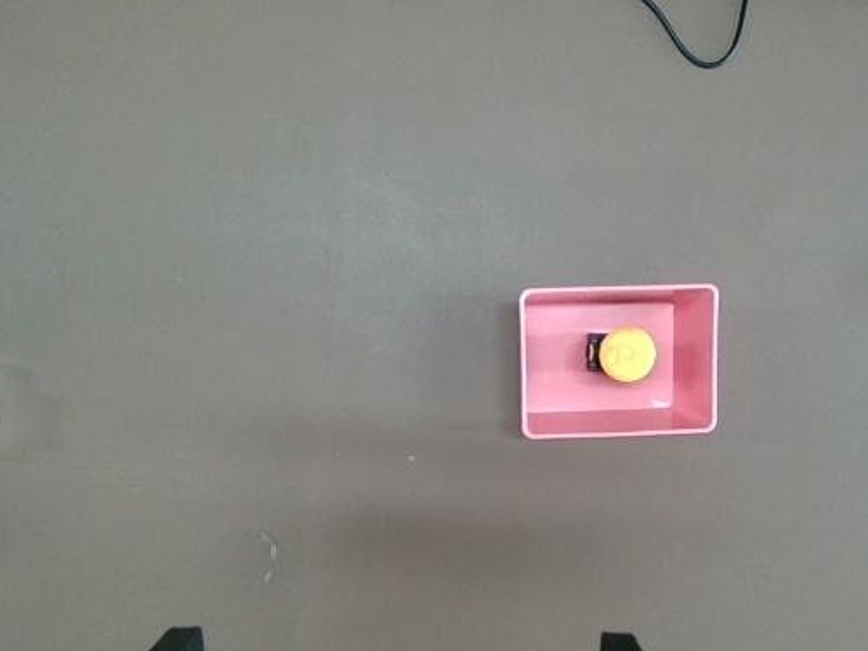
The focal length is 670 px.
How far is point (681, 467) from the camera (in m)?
0.570
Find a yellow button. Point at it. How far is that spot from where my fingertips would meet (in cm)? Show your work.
Where the fingertips would meet: pixel (408, 650), depth ≈ 16.4 cm
Yellow button: pixel (627, 355), depth ≈ 47.5 cm
Ahead = object depth - fingertip depth = 47.5 - 16.4 = 31.1 cm
Right of the fingertips ≈ 13.5 cm
Down from the fingertips ≈ -9.5 cm
Total distance = sqrt(ahead^2 + right^2 + down^2) = sqrt(31.1^2 + 13.5^2 + (-9.5)^2) = 35.2 cm
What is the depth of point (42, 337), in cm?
54.6
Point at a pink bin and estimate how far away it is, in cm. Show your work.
Position in the image: (570, 401)
Edges: (522, 363), (716, 359)
Size in the image = sqrt((716 - 522)^2 + (363 - 359)^2) = 194 px
Actual size ≈ 15.0 cm
Depth = focal length * actual size / size in the image = 670 * 15.0 / 194 = 51.8 cm
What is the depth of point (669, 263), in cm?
55.0
